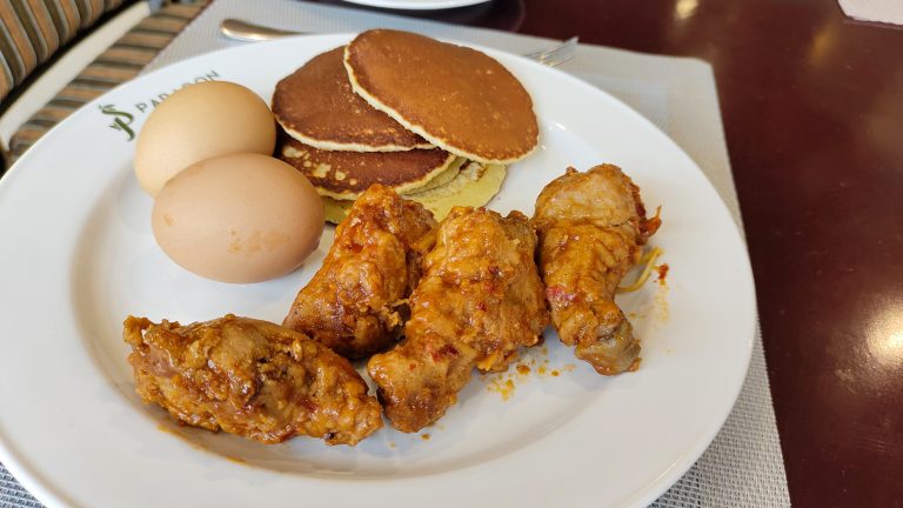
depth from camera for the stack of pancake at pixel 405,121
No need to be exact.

~13 inches

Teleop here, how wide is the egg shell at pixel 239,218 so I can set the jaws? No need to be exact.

~2 inches

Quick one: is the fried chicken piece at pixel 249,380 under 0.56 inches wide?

no

